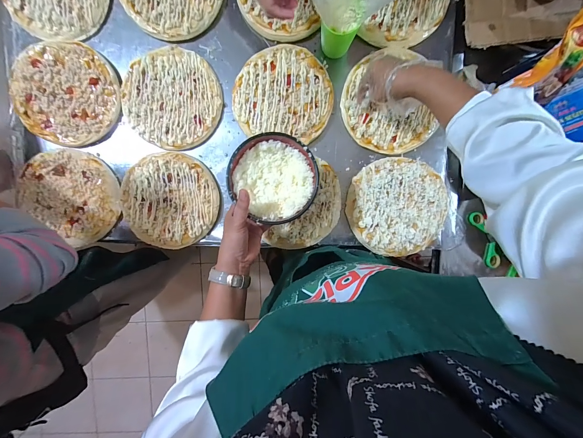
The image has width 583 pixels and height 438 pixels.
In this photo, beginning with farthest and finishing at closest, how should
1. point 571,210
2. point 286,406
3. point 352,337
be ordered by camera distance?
point 571,210 → point 352,337 → point 286,406

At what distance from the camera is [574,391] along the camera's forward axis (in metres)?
0.140

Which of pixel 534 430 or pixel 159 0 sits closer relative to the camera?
pixel 534 430

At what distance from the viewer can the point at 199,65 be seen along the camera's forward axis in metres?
0.553

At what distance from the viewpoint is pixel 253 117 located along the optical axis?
55.5 cm

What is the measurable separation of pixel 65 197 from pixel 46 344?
0.929 feet

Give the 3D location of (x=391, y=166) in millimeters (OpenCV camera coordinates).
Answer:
(205, -107, 548)

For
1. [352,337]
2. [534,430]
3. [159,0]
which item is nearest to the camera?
[534,430]

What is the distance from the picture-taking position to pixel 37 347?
1.503ft

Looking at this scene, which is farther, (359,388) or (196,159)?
(196,159)

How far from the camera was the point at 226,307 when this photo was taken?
0.401m

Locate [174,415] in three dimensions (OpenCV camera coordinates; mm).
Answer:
(-139, 233, 317)

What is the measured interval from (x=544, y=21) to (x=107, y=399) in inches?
105.59

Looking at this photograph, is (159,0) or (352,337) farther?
(159,0)

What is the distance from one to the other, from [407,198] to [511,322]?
376 millimetres

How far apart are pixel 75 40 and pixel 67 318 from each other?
0.560 metres

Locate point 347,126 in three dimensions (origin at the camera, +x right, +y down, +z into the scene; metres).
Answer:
(0.116, -0.193, 0.556)

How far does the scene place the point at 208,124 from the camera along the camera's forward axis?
56.6 cm

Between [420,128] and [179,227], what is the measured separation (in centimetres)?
54.2

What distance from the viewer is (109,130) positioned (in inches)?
22.35

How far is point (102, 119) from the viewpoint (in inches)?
21.96

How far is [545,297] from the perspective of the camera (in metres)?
0.183

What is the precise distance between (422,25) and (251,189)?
0.473m
